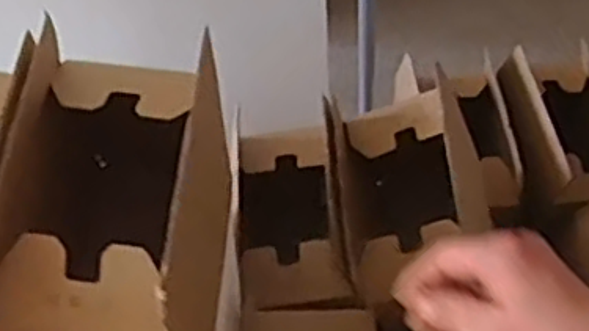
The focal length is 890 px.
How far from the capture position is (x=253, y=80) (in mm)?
1058

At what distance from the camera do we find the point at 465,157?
1109mm

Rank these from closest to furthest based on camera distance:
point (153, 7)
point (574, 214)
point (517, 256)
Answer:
point (517, 256), point (153, 7), point (574, 214)

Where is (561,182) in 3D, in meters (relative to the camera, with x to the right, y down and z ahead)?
(0.350, 0.023, 1.157)

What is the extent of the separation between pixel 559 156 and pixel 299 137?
373 millimetres

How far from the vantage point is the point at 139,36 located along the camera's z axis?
103.6 centimetres

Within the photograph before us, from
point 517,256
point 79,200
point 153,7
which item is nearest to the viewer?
point 517,256

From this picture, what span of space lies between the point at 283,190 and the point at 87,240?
242 millimetres

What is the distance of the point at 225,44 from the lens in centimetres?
102.7

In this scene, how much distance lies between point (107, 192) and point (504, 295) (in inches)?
19.00

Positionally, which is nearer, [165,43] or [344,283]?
[344,283]

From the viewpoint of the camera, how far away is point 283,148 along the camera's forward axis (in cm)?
101.3

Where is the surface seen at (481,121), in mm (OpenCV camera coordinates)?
(261, -61, 1237)

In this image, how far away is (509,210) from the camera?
114.7 centimetres

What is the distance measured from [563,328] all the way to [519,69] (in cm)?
80.6

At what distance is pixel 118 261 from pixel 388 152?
1.476 ft

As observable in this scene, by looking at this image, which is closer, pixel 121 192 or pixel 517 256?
pixel 517 256

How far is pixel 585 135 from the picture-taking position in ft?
3.905

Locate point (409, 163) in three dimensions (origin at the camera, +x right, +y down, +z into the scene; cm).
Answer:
(13.0, -0.2, 100.5)

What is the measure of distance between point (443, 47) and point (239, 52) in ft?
3.176

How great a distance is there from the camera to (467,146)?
1.117 m

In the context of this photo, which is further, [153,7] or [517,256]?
[153,7]

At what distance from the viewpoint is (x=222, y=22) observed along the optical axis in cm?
100.9
